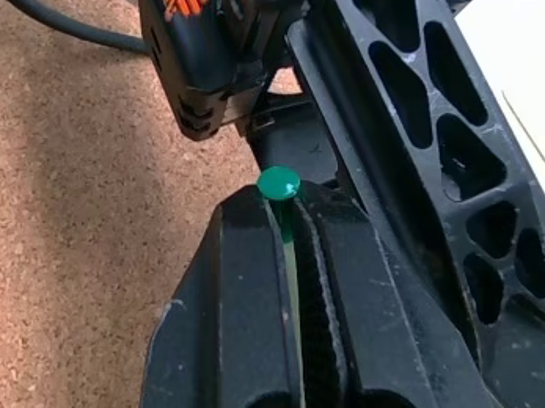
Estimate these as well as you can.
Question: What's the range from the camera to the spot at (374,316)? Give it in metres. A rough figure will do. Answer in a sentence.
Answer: Looking through the camera, the spot at (374,316) is about 0.07 metres away.

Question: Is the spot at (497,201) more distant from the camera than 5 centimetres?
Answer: Yes.

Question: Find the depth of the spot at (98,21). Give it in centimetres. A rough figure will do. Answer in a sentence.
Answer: From the lens, the spot at (98,21) is about 21 centimetres away.

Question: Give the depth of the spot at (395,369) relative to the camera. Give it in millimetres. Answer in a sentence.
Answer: Relative to the camera, the spot at (395,369) sits at a depth of 63 millimetres.

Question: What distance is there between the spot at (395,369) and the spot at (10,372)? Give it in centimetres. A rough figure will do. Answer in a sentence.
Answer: The direct distance between the spot at (395,369) and the spot at (10,372) works out to 10 centimetres.

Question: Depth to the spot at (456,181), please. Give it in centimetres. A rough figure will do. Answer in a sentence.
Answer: The spot at (456,181) appears at a camera distance of 10 centimetres.

